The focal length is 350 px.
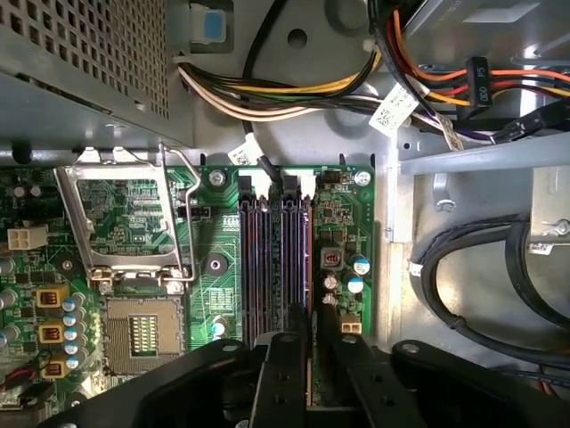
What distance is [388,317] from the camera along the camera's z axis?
7.70 inches

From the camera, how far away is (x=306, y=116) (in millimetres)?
180

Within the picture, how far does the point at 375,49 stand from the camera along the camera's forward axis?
0.488 feet

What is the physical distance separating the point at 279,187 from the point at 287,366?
87 mm

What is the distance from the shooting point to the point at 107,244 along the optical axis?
173 mm

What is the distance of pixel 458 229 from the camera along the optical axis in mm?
188

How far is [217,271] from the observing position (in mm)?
177

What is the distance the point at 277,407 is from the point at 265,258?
92 millimetres

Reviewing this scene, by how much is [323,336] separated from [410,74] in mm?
108

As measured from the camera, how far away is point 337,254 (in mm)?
173

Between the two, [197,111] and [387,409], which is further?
[197,111]

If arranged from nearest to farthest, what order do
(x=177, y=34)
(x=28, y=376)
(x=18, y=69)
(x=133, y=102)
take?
(x=18, y=69), (x=133, y=102), (x=177, y=34), (x=28, y=376)

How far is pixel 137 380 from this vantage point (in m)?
0.088

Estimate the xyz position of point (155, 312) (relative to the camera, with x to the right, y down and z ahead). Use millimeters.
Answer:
(-66, 48, 177)

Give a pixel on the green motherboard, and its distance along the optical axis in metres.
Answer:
(214, 294), 0.179 metres

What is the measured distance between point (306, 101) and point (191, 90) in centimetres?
5.7

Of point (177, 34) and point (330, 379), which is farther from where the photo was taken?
point (177, 34)

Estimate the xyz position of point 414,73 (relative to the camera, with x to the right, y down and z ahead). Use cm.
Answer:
(5.2, -5.8, 14.1)

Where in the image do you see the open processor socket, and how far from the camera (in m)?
(142,325), 0.179 m
